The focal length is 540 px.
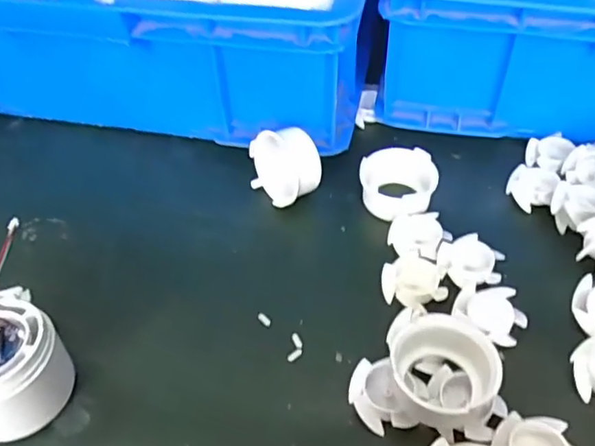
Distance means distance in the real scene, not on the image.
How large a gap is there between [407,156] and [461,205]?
0.054 metres

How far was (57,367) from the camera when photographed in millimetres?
290

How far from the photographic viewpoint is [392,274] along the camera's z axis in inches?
13.57

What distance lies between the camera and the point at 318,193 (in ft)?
1.358

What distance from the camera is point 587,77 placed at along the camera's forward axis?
425mm

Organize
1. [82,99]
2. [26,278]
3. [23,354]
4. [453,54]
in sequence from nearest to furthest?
[23,354]
[26,278]
[453,54]
[82,99]

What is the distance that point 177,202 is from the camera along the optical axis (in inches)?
16.24

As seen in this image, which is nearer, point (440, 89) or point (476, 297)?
point (476, 297)

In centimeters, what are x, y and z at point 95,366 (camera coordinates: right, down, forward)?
(-11.7, 8.3, 31.8)

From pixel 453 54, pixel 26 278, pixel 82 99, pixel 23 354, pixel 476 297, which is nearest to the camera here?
pixel 23 354

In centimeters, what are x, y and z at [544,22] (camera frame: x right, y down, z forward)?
(16.4, -13.3, 35.9)

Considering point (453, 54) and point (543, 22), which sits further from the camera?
point (453, 54)

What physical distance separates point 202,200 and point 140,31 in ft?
0.416

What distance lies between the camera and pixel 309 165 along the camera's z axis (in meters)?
0.383

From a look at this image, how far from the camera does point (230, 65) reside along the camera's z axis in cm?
39.4

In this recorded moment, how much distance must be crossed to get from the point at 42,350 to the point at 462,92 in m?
0.340

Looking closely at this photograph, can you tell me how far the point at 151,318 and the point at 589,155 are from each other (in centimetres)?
33.0

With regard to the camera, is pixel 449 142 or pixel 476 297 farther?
pixel 449 142

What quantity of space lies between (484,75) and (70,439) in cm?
36.7

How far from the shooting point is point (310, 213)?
0.406 meters

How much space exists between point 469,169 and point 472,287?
0.122 metres

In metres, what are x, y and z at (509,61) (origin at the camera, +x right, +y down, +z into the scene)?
(0.156, -0.119, 0.398)

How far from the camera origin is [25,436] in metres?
0.284
